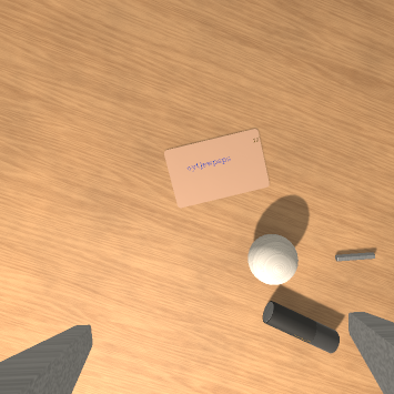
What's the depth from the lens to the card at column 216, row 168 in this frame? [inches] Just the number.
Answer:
11
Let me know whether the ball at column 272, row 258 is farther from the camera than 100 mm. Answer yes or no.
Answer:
yes
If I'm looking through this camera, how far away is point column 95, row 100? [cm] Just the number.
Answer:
26
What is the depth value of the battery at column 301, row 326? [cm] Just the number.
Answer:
28
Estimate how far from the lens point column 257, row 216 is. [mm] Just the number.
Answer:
279
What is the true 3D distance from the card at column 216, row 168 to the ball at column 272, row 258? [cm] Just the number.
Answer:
9
